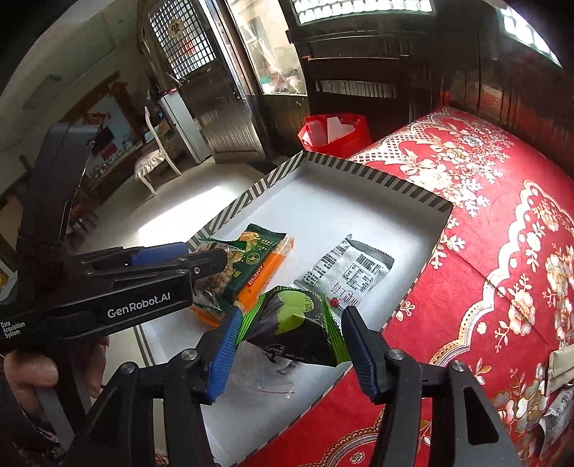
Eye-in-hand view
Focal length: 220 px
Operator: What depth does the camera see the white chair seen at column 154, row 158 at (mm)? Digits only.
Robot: 2099
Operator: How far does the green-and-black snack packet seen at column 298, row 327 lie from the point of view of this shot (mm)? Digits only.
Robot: 113
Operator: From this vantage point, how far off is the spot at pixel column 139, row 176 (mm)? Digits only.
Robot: 2061
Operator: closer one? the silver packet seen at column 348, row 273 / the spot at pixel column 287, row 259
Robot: silver packet seen at column 348, row 273
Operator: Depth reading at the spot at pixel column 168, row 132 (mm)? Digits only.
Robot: 2343
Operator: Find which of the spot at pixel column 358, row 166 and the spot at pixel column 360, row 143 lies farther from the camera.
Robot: spot at pixel column 360, row 143
